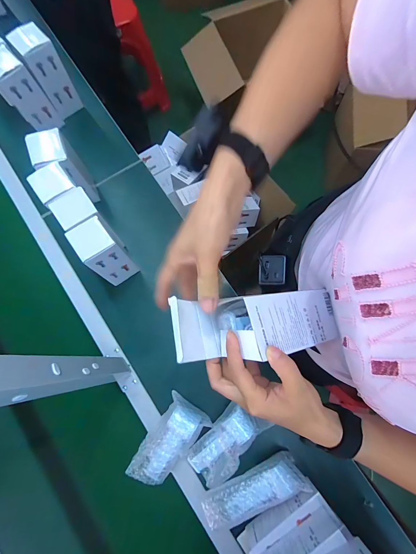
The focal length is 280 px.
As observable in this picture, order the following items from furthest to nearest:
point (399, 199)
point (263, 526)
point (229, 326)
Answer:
point (263, 526) > point (229, 326) > point (399, 199)

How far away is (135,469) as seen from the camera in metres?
0.531

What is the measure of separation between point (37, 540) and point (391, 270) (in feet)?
2.423

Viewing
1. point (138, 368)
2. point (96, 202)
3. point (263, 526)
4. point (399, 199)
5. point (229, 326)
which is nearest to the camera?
point (399, 199)

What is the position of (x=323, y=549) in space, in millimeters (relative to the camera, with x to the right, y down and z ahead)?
(180, 427, 381)

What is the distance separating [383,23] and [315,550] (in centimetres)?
64.0

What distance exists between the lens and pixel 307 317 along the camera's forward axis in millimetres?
341

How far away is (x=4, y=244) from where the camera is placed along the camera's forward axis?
2.443 feet

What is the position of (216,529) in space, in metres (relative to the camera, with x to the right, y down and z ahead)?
(0.015, 0.481, 0.478)

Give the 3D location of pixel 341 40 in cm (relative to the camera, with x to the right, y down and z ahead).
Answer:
(12.9, -22.3, 28.5)

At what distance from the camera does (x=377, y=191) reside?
8.73 inches

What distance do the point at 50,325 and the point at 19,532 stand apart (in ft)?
1.381

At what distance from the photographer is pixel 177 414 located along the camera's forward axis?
0.547m

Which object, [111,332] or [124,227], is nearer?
[111,332]

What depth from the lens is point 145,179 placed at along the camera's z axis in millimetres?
792

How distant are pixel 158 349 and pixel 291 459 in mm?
385

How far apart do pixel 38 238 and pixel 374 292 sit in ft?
2.578

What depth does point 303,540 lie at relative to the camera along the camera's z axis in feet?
1.376

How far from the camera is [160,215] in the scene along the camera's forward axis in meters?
0.799

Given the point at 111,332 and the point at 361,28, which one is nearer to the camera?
the point at 361,28

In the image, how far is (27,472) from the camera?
657 millimetres

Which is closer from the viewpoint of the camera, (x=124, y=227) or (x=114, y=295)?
(x=114, y=295)

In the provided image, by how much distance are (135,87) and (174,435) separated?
4.728 ft
